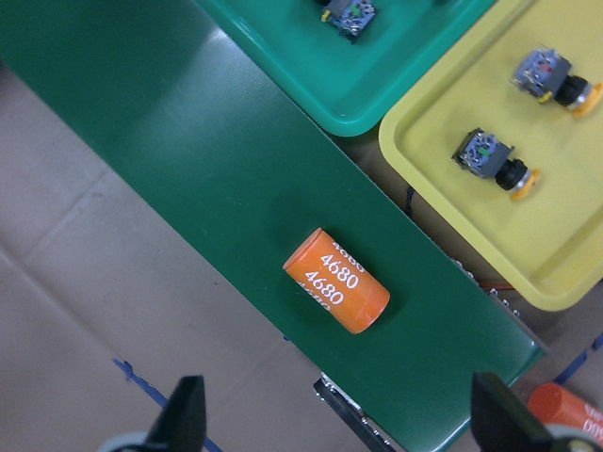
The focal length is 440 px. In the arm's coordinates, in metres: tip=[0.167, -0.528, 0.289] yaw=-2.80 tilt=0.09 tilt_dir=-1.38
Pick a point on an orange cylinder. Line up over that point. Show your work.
Orange cylinder: at (334, 278)
Where the gripper would land: (316, 297)
Error right in the image ≈ 0.013 m
Error up in the image ≈ 0.016 m
Image right, in the arm's axes = (cos(yaw), sin(yaw)) = (cos(-2.80), sin(-2.80)) = (-0.942, -0.335)
Image up, in the arm's axes = (-sin(yaw), cos(yaw)) = (0.335, -0.942)
Move = error right × image right + error up × image up = 0.013 × (-0.942, -0.335) + 0.016 × (0.335, -0.942) = (-0.007, -0.019) m
New position = tip + move = (0.167, -0.528) + (-0.007, -0.019) = (0.160, -0.547) m
Length of the move = √((-0.007)² + (-0.019)²) = 0.02025 m
Already lined up (within 0.02 m)? 0.02025 ≥ 0.02, so no
